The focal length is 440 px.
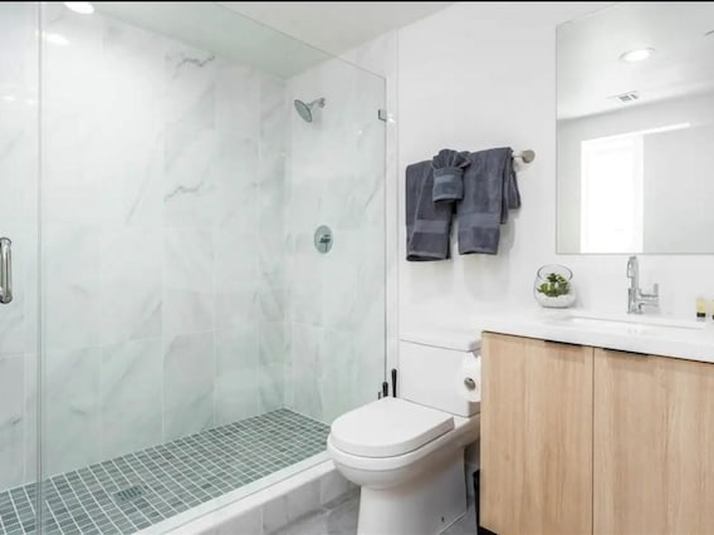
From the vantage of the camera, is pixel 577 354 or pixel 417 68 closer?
pixel 577 354

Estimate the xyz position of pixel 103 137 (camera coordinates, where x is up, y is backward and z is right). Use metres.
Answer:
(0.56, -1.94, -1.09)

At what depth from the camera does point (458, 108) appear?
193cm

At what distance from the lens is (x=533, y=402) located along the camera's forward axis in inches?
51.9

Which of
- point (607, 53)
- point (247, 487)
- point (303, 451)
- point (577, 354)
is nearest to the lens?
point (607, 53)

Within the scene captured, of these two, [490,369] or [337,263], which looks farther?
[337,263]

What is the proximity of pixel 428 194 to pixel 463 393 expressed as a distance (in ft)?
2.84

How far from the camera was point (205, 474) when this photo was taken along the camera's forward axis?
1.89 meters

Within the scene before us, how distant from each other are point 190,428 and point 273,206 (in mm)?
1205

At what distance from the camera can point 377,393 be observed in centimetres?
221

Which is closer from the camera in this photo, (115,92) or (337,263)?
(115,92)

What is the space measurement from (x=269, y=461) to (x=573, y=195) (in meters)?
1.69

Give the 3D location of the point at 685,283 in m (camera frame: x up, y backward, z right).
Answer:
(-0.05, -1.41, 1.08)

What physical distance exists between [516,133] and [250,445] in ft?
6.07

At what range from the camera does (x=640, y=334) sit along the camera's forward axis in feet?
3.73

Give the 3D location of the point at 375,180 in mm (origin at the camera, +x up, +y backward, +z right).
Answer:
(451, -2262, 96)

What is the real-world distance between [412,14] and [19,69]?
1.82 metres

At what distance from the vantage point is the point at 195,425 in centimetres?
223

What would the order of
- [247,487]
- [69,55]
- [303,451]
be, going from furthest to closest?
1. [303,451]
2. [247,487]
3. [69,55]

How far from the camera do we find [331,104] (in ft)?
7.01

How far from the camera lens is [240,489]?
1723mm

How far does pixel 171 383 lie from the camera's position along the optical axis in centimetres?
219

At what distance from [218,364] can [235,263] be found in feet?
1.76
